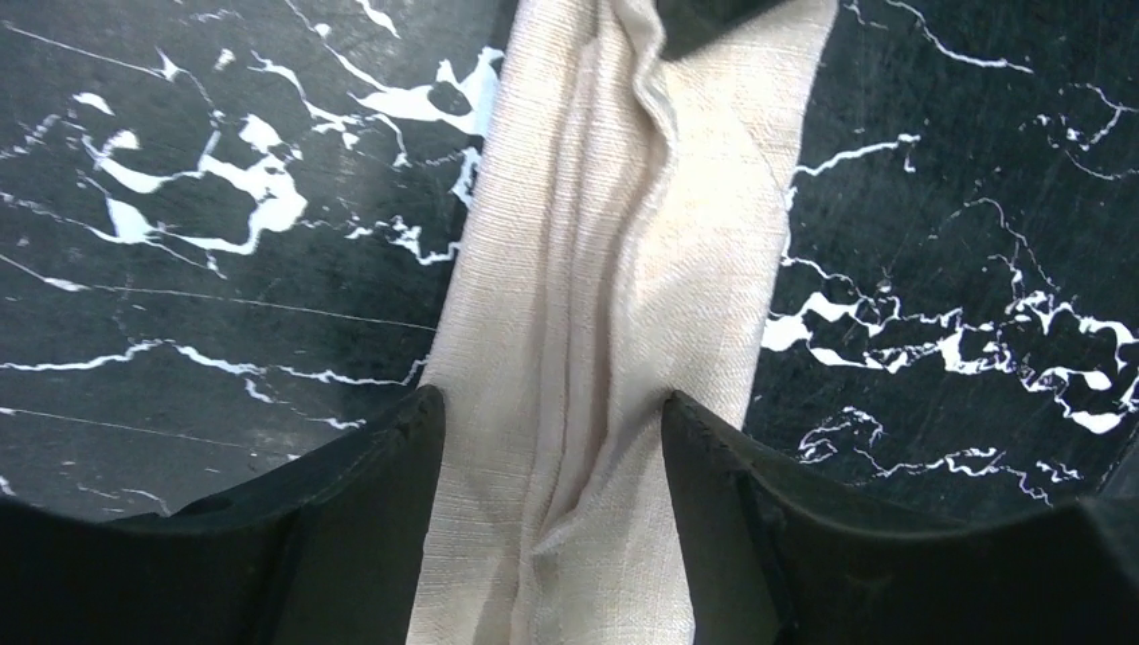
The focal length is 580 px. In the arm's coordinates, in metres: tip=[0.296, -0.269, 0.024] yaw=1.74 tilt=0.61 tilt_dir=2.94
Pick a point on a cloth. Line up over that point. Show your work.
Cloth: pixel (626, 231)
Spot straight below the gripper: (549, 396)
Offset right in the picture ≈ 0.016 m
Offset up in the picture ≈ 0.043 m
Picture right, in the arm's axes = (cos(yaw), sin(yaw)) = (cos(1.74), sin(1.74)) = (-0.168, 0.986)
Picture up, in the arm's axes = (-sin(yaw), cos(yaw)) = (-0.986, -0.168)
Move = offset right × picture right + offset up × picture up = 0.016 × (-0.168, 0.986) + 0.043 × (-0.986, -0.168) = (-0.045, 0.009) m
New position = tip + move = (0.296, -0.269) + (-0.045, 0.009) = (0.251, -0.260) m
Length of the move = √((-0.045)² + 0.009²) = 0.046 m
Already lined up (within 0.02 m)? 0.046 ≥ 0.02, so no
